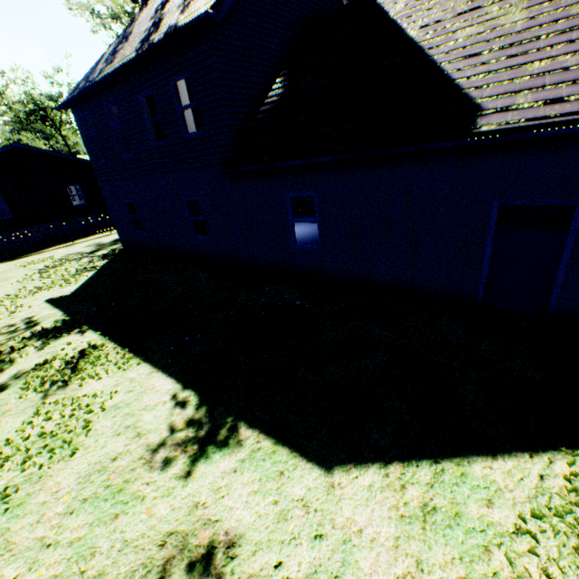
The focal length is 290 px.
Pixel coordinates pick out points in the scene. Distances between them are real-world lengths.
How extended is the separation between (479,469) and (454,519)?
2.32 ft

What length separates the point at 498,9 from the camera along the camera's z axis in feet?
20.1

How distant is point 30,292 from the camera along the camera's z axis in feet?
36.2

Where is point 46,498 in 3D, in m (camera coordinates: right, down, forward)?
(-3.04, 2.62, 3.62)

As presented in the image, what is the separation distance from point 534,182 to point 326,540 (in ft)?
20.3

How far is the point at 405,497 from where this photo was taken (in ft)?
10.3

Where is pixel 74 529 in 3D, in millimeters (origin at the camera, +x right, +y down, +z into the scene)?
(-2416, 2701, 3256)

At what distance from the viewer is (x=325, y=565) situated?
2699 millimetres

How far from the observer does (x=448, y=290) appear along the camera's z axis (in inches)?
260

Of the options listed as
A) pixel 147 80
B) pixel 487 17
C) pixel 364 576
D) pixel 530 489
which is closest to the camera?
pixel 364 576

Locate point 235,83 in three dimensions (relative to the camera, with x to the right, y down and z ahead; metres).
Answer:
(-1.58, -6.04, 8.49)

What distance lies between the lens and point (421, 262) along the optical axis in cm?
671

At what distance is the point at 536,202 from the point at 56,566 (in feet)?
27.2

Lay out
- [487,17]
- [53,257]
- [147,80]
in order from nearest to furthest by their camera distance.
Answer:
1. [487,17]
2. [147,80]
3. [53,257]

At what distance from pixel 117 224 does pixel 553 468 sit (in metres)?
18.2

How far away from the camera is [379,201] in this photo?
6.72 m

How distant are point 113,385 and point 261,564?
4141mm

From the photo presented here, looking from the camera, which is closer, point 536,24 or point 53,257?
point 536,24

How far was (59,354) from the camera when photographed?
6.66 m

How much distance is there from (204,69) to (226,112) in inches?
49.0

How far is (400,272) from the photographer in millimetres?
7117

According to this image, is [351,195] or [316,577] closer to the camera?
[316,577]

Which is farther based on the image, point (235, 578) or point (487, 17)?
point (487, 17)
